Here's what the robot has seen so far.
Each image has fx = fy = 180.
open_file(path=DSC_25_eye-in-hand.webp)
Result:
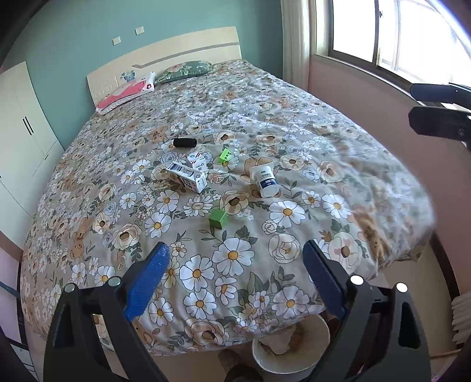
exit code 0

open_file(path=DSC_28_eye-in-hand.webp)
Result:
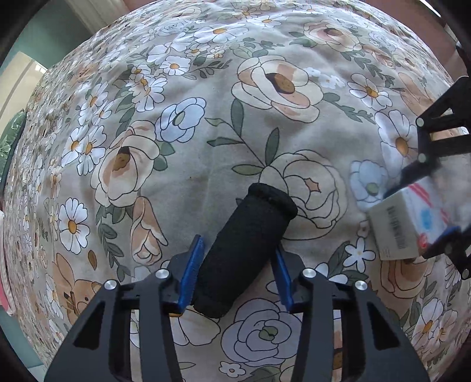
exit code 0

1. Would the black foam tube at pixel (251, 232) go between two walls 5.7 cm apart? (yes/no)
yes
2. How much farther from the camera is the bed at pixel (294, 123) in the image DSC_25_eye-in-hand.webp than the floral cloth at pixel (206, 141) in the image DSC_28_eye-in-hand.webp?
52 cm
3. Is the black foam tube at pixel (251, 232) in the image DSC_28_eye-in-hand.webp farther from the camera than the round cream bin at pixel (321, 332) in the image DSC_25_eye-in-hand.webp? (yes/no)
no
